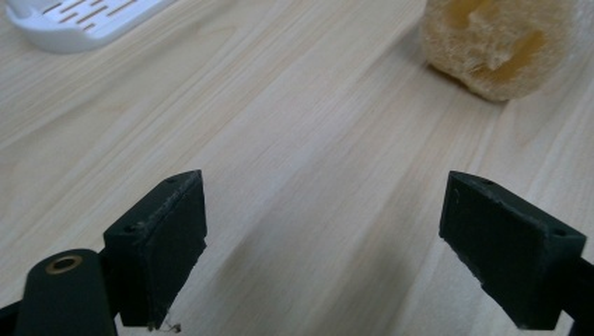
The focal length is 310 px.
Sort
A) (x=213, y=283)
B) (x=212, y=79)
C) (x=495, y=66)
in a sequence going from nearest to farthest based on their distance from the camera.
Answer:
1. (x=213, y=283)
2. (x=495, y=66)
3. (x=212, y=79)

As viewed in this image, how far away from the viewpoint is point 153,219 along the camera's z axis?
6.8cm

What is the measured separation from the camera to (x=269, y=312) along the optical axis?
0.363ft

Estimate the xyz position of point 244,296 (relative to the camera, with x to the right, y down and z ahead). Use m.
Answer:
(-0.020, 0.048, 0.113)

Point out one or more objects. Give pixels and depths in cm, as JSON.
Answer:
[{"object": "sponge", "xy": [499, 44], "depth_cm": 13.0}]

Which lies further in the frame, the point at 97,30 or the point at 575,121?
the point at 97,30

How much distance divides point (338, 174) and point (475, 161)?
6.4 centimetres

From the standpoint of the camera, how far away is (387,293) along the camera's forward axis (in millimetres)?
113

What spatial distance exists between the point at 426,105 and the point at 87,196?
166 mm

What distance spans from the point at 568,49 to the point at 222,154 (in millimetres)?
148

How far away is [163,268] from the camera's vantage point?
69 millimetres

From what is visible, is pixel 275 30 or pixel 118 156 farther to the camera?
pixel 275 30

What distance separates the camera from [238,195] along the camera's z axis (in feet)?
0.435

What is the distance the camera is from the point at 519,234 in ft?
0.223

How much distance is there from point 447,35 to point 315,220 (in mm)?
106

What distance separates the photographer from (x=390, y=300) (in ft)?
0.368

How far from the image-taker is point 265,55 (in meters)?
0.174

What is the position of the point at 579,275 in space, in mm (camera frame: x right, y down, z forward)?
(58, 22, 62)
